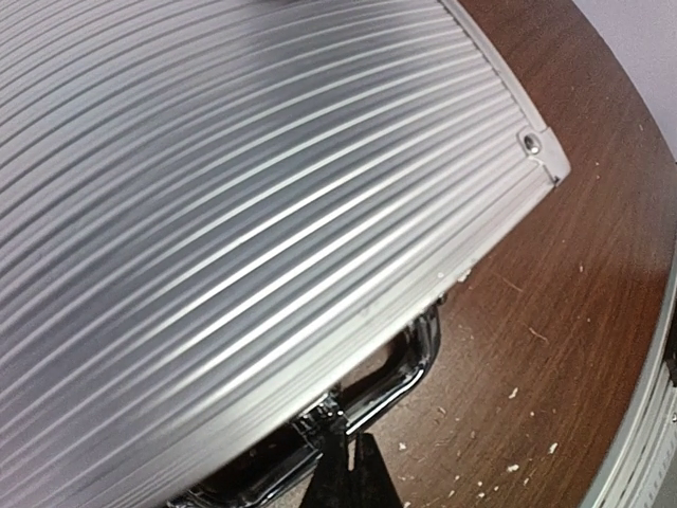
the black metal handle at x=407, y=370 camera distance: 12.7 centimetres
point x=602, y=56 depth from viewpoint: 25.6 centimetres
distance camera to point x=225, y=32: 6.1 centimetres
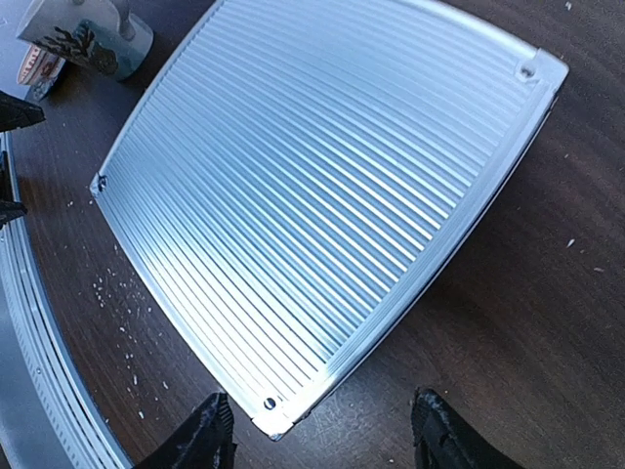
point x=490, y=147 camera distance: 11.0 centimetres
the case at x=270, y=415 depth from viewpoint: 12.5 centimetres
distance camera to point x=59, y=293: 30.4 centimetres
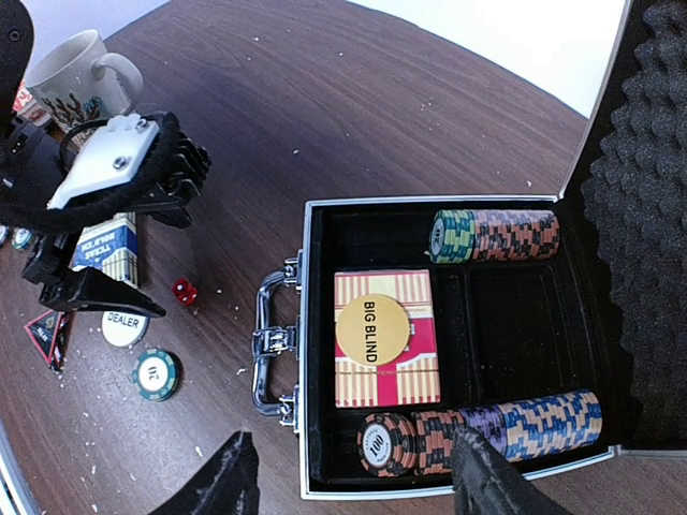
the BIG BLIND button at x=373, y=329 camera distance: 22.6 centimetres
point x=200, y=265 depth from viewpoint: 28.7 centimetres
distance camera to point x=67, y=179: 14.4 centimetres
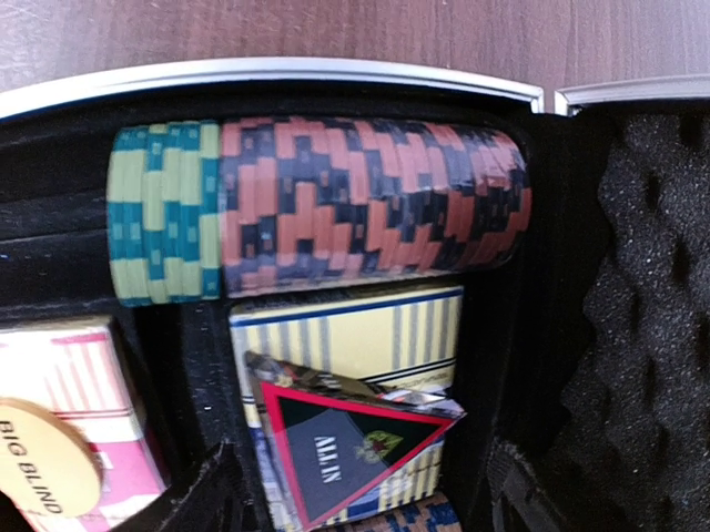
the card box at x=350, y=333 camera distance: 9.7 centimetres
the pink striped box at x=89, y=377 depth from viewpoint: 7.7 centimetres
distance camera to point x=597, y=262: 9.5 centimetres
